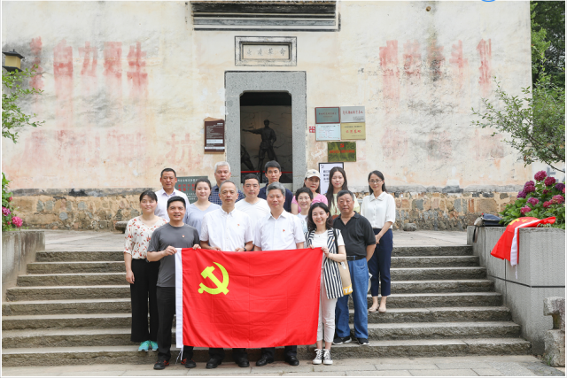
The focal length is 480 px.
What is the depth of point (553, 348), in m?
4.785
